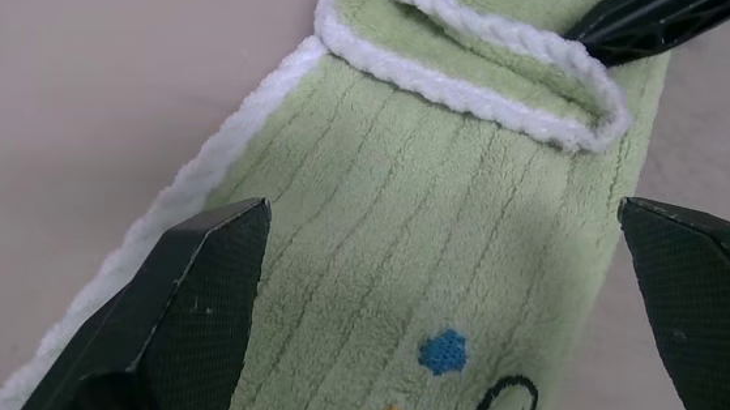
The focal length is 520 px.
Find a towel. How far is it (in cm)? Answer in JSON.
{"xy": [442, 152], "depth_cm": 14.8}
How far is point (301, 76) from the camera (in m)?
0.16
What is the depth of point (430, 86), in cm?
15.4
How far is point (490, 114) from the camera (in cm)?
15.2
